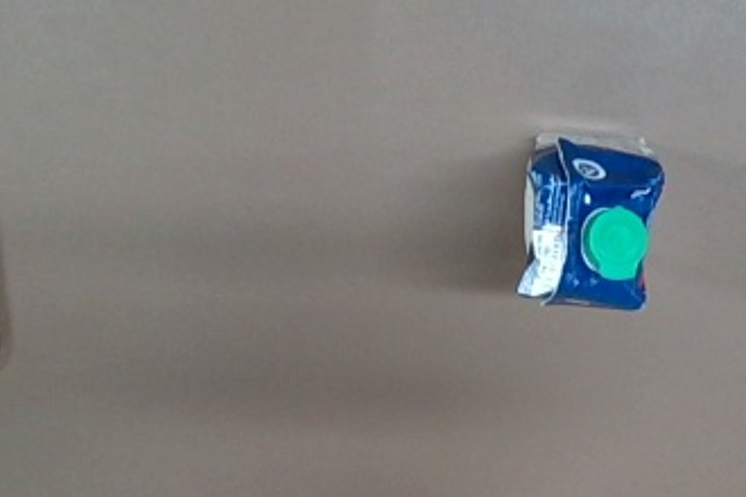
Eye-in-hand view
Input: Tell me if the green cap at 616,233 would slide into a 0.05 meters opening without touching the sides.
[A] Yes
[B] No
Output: A
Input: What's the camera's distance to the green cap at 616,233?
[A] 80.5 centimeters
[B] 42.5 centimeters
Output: B
